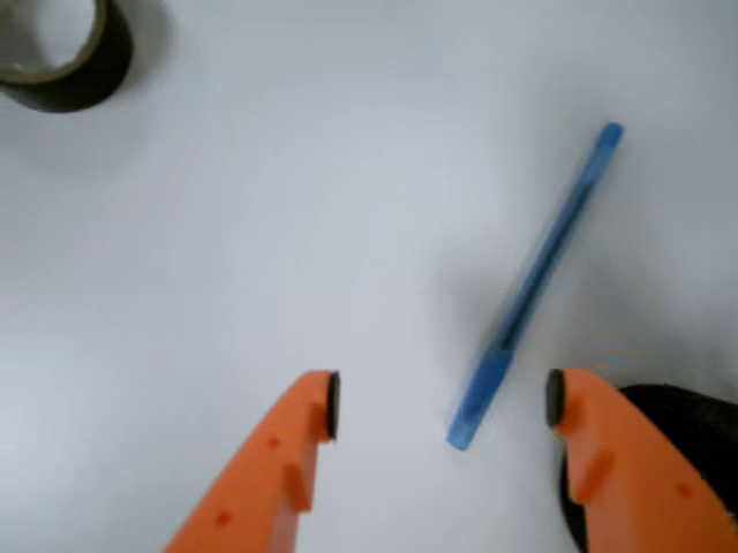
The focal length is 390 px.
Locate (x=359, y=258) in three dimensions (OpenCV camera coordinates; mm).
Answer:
(-8, -9, 142)

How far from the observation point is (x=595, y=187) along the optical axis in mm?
160

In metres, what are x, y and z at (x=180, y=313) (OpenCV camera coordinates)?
(-0.067, 0.010, 0.131)

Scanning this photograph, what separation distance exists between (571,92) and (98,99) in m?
0.174

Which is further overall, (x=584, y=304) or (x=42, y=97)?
(x=584, y=304)

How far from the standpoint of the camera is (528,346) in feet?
0.508

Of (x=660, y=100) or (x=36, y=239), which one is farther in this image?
(x=660, y=100)

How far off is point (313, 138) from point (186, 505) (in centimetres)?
13.1

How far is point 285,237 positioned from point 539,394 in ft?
0.374

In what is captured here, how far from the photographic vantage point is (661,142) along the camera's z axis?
17.0 centimetres

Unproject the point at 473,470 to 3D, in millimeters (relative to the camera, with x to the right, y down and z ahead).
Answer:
(34, 71, 149)

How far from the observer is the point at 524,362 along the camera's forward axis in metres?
0.154

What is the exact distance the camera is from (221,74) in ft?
0.444

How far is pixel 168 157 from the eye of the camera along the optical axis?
5.19 inches

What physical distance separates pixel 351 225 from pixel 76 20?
0.369ft

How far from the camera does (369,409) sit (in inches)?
5.56

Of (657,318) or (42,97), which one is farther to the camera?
(657,318)

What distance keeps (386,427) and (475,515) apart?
0.161 feet

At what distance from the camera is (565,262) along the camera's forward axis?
0.159 m

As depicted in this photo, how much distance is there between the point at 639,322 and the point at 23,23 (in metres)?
0.251

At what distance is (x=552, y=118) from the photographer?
6.28 inches
